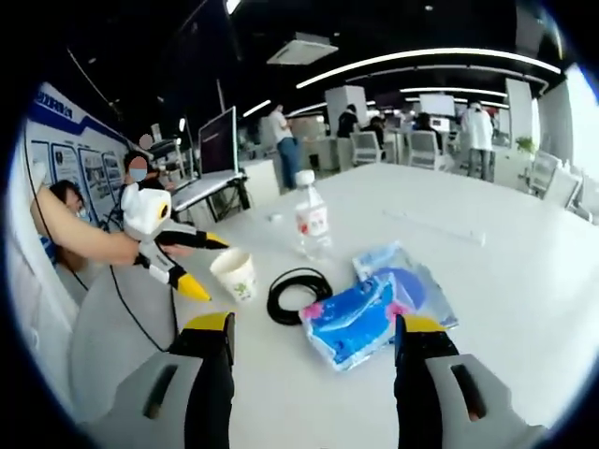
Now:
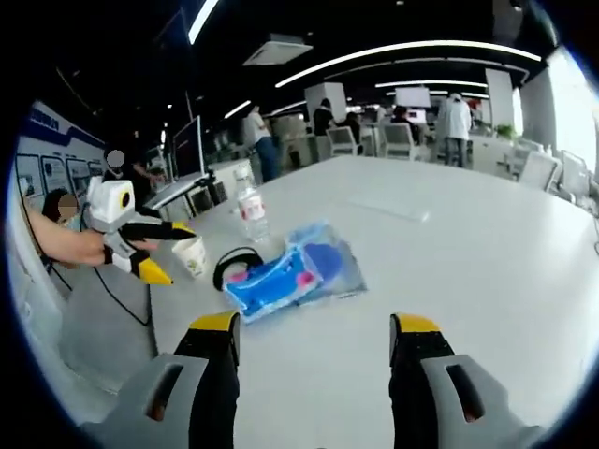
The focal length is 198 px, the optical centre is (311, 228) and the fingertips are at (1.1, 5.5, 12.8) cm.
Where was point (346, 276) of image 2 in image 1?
[434, 307]
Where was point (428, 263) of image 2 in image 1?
[498, 290]
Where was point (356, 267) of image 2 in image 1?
[442, 297]
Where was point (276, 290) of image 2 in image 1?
[367, 329]
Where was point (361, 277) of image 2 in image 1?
[450, 308]
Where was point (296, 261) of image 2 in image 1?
[386, 292]
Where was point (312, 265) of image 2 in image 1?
[406, 297]
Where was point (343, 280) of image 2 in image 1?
[432, 312]
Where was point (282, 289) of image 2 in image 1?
[373, 327]
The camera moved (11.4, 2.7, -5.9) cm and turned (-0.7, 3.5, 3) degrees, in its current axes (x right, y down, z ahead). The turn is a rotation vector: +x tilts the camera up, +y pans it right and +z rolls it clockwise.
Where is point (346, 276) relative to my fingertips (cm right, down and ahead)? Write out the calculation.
Same point in image 1: (434, 307)
Lens distortion: too large to triangulate
Depth ≈ 30.3 cm
Right of the camera ≈ 5.6 cm
Down from the camera ≈ 7.6 cm
From the fingertips = (right, down, depth) − fingertips = (5.6, 7.6, 30.3) − (1.1, 5.5, 12.8) = (4.5, 2.1, 17.5) cm
Would the fingertips close on that exact spot? no
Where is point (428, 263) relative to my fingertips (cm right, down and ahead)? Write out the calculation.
Same point in image 1: (498, 290)
Lens distortion: too large to triangulate
Depth ≈ 29.9 cm
Right of the camera ≈ 20.4 cm
Down from the camera ≈ 6.1 cm
From the fingertips = (right, down, depth) − fingertips = (20.4, 6.1, 29.9) − (1.1, 5.5, 12.8) = (19.3, 0.6, 17.1) cm
Would the fingertips close on that exact spot? no
